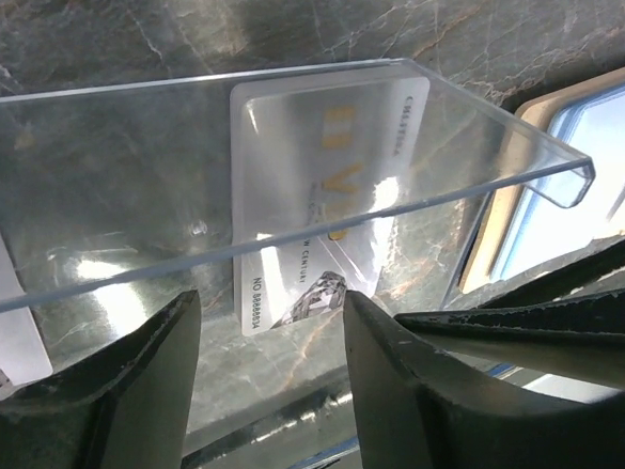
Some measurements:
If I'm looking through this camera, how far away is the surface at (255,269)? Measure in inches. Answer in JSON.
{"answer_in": 6.3}

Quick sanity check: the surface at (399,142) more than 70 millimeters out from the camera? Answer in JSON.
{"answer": true}

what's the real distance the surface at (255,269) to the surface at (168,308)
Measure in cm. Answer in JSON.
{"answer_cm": 4.1}

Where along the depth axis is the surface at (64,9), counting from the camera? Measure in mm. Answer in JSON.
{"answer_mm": 91}

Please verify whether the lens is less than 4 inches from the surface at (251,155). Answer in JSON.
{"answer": false}

